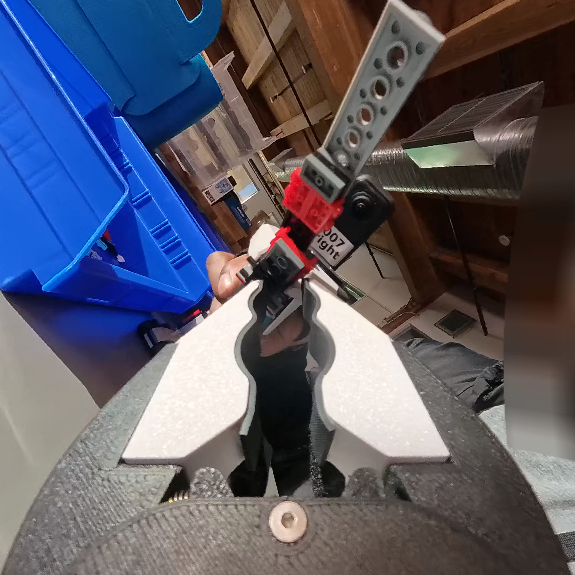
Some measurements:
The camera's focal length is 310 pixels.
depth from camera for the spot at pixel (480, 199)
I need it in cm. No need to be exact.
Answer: About 300 cm
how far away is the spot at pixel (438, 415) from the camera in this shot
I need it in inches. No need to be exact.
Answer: About 3 in
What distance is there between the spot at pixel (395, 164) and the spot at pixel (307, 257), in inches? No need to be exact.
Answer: About 124 in
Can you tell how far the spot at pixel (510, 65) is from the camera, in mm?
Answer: About 2521 mm
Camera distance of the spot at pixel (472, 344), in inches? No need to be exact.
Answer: About 154 in
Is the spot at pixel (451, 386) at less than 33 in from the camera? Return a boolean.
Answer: True
